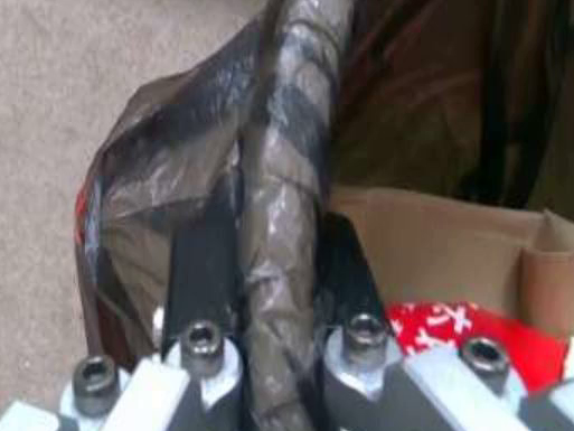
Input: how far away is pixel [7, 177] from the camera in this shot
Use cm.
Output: 45.6 centimetres
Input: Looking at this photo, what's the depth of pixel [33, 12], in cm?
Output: 51.9 centimetres
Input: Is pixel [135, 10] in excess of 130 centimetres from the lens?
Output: no
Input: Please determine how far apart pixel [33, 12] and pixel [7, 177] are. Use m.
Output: 0.145 metres
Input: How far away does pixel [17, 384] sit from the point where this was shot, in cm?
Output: 39.9 centimetres
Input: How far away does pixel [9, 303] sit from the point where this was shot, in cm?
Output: 41.8 centimetres
